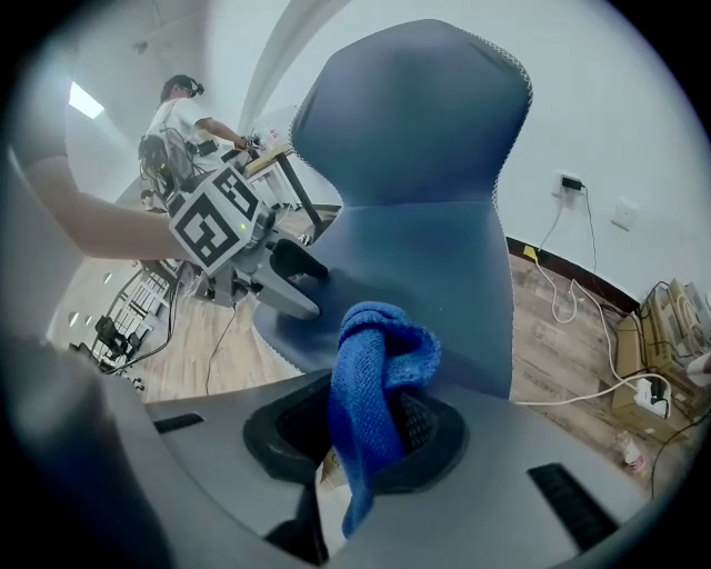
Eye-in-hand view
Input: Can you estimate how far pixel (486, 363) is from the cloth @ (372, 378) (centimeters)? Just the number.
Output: 12.9
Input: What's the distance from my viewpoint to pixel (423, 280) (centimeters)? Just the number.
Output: 20.9
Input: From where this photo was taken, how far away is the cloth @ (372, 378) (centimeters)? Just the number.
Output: 6.8
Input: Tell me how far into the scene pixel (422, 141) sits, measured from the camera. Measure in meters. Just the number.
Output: 0.238
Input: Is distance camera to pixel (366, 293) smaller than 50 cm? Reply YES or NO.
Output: YES
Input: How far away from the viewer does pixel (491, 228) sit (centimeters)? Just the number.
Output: 22.2
